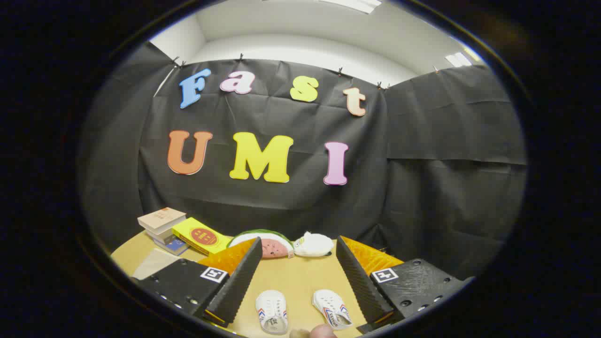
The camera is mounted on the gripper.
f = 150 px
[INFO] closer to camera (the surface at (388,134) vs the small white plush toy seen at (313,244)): the small white plush toy seen at (313,244)
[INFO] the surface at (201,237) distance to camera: 19 in
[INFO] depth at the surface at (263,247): 22 in
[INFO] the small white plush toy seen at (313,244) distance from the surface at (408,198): 28 in
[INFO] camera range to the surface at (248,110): 33 in
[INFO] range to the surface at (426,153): 29 in
